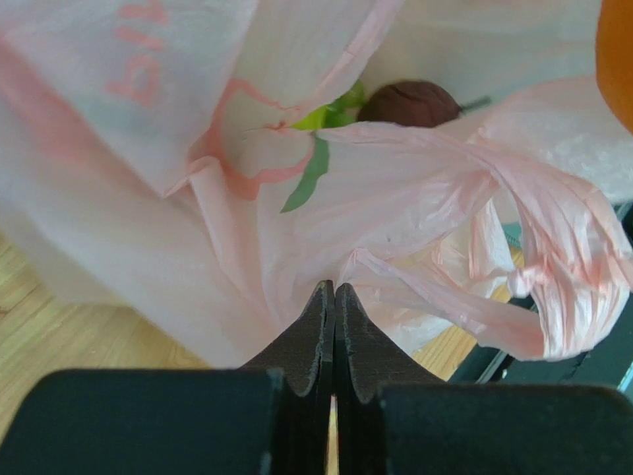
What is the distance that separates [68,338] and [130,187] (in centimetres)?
12.3

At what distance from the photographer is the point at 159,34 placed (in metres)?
0.15

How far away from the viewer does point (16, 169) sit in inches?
7.02

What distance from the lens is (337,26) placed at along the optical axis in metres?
0.17

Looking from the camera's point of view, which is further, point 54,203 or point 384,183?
point 54,203

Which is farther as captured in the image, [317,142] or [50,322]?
[50,322]

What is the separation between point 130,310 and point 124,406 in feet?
0.83

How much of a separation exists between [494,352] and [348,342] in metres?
0.32

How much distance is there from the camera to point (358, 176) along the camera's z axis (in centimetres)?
15.9

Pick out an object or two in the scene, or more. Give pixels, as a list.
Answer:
- dark plum [410, 102]
- film [108, 198]

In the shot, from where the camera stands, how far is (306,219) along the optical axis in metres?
0.16

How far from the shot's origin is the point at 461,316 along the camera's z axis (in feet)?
0.43

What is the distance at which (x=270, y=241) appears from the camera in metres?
0.16

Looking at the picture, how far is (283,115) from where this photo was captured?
186 millimetres

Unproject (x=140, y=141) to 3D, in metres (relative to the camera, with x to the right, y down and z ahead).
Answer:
(-0.068, -0.037, 0.169)

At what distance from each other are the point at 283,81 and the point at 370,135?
0.05 metres

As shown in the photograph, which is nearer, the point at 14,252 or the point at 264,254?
the point at 264,254

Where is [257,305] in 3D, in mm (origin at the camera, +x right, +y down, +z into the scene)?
(-22, 26, 164)
